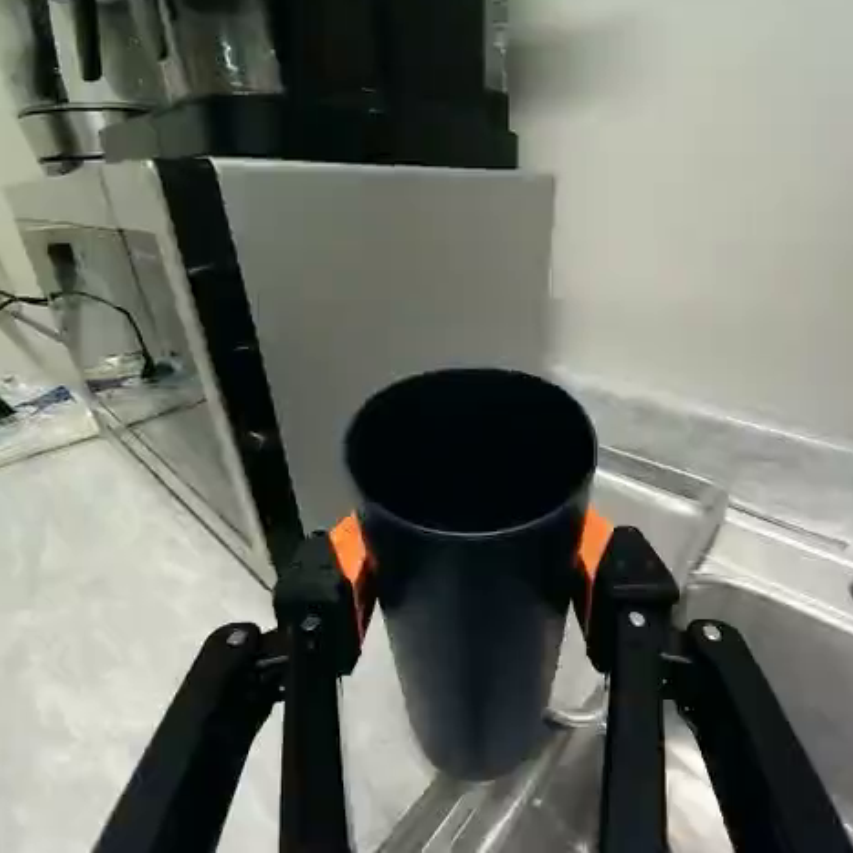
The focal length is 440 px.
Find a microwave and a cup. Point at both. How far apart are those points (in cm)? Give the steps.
Microwave: pixel (284, 287), depth ~ 25.8 cm
Cup: pixel (472, 461), depth ~ 17.6 cm
Offset in the image plane ~ 14.9 cm
Depth offset = 25.8 - 17.6 = 8.2 cm
Straight-line distance = sqrt(offset in the image plane**2 + depth offset**2) = sqrt(14.9**2 + 8.2**2) = 17.0 cm
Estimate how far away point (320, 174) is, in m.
0.256
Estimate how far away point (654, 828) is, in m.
0.079
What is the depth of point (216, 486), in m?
0.332
